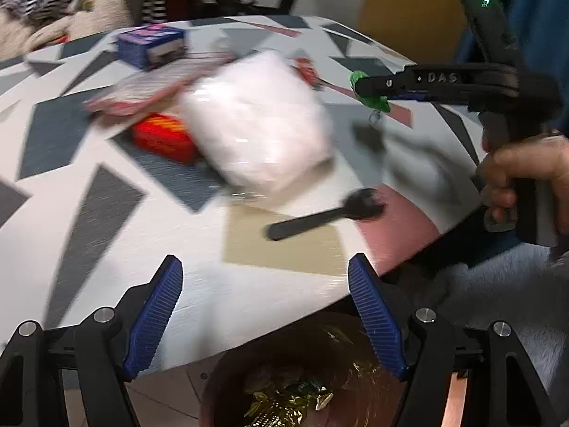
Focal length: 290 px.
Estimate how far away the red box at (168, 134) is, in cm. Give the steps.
Physical size ≈ 3.8 cm
Edges: (160, 156), (176, 114)
Apparent size = sqrt((176 - 160)^2 + (156 - 114)^2) = 45 px
Depth = focal length * physical size / apparent size = 290 * 3.8 / 45 = 24.5 cm
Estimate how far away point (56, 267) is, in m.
0.16
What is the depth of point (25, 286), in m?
0.14
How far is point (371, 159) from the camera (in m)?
0.27
